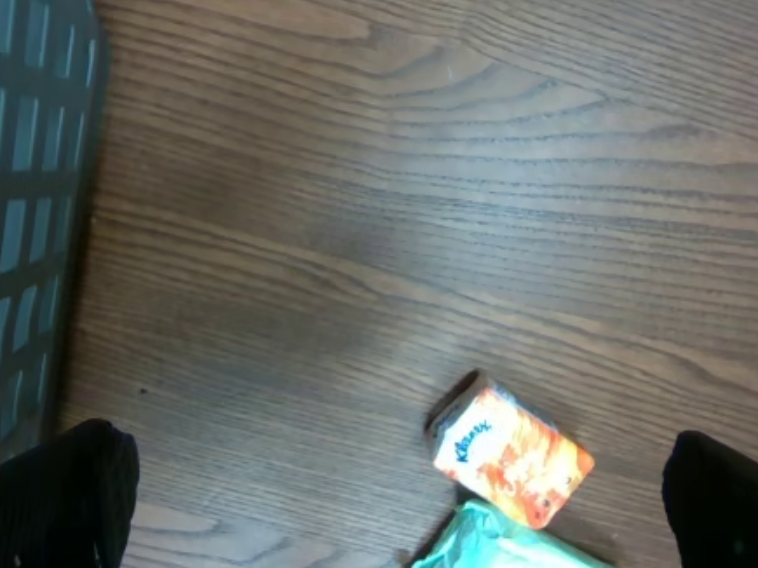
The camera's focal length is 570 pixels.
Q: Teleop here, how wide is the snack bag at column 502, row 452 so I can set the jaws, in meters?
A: approx. 0.051 meters
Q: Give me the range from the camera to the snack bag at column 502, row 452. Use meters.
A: approx. 0.294 meters
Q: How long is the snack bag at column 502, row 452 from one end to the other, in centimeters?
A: approx. 8.0 centimeters
